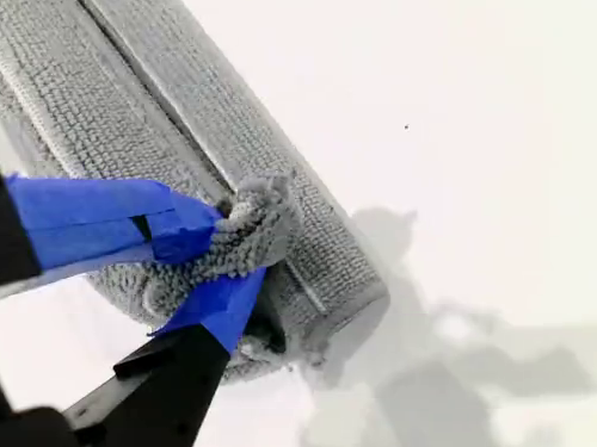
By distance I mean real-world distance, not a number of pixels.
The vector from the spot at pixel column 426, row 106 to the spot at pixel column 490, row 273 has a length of 5.0 centimeters.
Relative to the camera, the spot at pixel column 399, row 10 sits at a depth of 15.2 centimeters.
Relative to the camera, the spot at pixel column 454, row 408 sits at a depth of 16.2 centimeters.
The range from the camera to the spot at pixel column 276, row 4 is 17.2 centimeters.
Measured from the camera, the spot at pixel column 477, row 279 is 15.4 centimeters away.
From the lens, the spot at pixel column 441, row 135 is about 15.2 centimeters away.
